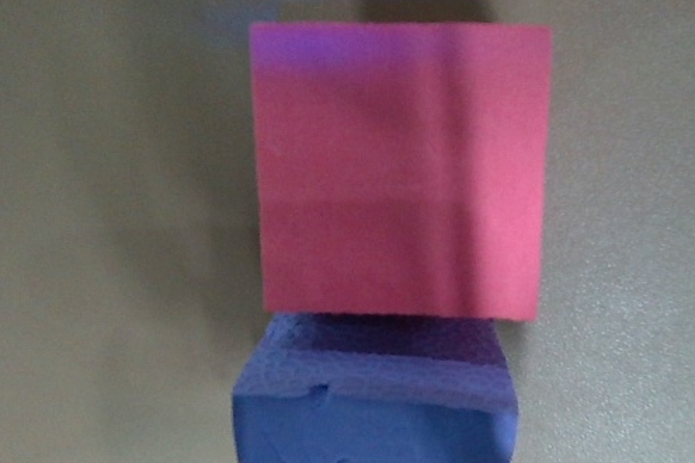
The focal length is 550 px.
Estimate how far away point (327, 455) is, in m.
0.113
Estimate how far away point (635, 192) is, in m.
0.165
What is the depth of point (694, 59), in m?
0.155
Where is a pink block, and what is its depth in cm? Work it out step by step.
Pixel: (400, 132)
Endpoints: (399, 314), (401, 25)
Apparent size = √((401 - 399)² + (314 - 25)²) = 289 px
True size ≈ 5.7 cm
Depth = focal length × true size / apparent size = 550 × 5.7 / 289 = 10.8 cm
